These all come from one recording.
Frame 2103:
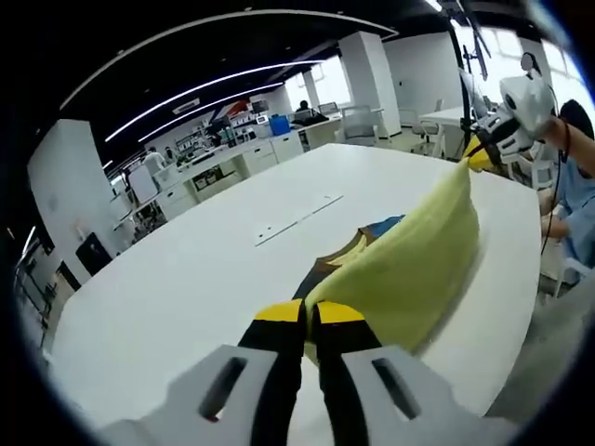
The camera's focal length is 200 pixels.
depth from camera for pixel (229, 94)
roughly 17.7 ft

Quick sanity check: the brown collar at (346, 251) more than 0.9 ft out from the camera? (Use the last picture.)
yep

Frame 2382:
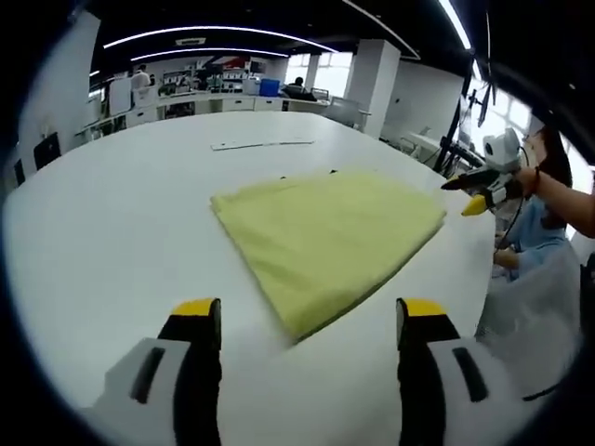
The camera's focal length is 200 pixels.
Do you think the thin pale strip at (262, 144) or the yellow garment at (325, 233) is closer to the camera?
the yellow garment

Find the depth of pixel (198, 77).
roughly 13.3 ft

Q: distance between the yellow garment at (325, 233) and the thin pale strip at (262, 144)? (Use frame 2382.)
roughly 1.1 ft

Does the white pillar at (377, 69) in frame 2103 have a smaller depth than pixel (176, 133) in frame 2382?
nope

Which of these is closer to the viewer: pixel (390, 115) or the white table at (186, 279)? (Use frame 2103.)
the white table at (186, 279)

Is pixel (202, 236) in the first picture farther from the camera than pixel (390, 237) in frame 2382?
yep

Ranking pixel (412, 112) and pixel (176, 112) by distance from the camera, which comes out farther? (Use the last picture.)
pixel (412, 112)

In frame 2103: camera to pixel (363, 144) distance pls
roughly 8.2 ft

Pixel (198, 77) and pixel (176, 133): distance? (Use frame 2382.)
roughly 19.6 ft

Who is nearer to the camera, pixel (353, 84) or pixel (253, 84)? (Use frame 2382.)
pixel (253, 84)

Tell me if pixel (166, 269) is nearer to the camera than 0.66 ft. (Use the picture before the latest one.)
nope

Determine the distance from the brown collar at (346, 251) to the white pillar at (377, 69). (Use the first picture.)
roughly 15.4 ft

